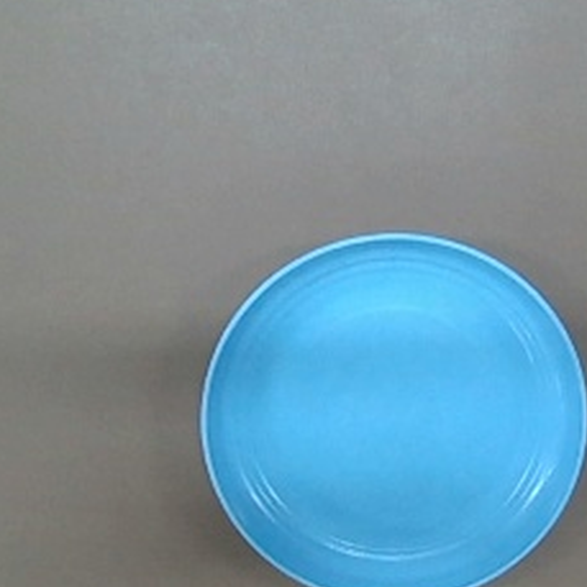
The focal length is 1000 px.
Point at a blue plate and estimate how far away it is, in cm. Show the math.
Position in the image: (396, 390)
Endpoints: (203, 419), (585, 419)
Apparent size = 585 - 203 = 382 px
True size ≈ 19.7 cm
Distance = focal length × true size / apparent size = 1000 × 19.7 / 382 = 51.6 cm
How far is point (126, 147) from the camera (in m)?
0.50
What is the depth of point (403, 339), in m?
0.52
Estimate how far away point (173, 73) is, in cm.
49.2
